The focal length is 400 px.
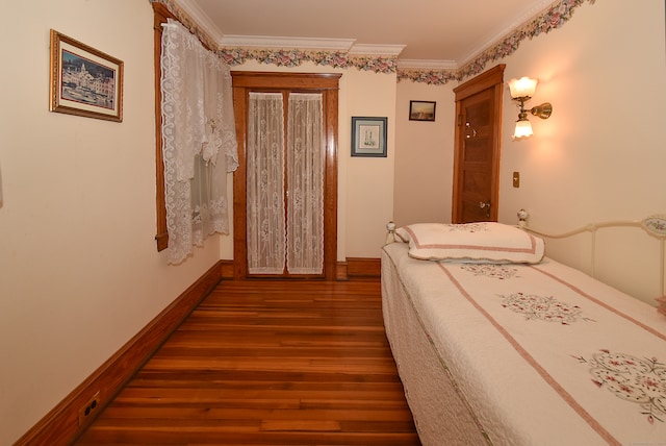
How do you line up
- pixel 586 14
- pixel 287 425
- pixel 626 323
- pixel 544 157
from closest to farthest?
1. pixel 626 323
2. pixel 287 425
3. pixel 586 14
4. pixel 544 157

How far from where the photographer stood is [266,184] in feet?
13.8

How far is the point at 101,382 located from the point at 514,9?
3751mm

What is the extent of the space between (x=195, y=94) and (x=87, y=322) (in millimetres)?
1794

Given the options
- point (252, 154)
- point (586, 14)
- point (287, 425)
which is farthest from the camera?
point (252, 154)

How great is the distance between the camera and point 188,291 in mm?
3303

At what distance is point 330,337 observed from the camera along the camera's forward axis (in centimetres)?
293

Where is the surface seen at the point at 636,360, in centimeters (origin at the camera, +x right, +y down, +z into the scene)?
(93, 42, 123)

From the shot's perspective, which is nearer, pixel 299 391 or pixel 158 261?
pixel 299 391

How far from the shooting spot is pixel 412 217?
15.9 ft

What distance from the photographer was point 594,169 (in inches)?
91.2

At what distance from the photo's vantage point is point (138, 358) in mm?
2414

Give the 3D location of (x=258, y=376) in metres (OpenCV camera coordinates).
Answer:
(-0.44, 0.91, 2.36)

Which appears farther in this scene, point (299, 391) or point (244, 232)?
point (244, 232)

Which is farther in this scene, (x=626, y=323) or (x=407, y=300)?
(x=407, y=300)

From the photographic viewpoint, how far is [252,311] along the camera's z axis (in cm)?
344

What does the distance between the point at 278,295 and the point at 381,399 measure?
1.90m

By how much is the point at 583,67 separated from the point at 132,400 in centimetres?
320

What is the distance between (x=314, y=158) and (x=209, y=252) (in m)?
1.44

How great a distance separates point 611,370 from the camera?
3.83 ft

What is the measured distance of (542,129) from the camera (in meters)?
2.87

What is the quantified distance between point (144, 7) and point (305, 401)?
8.17ft

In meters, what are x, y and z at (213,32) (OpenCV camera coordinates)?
(-1.11, -1.78, 3.73)
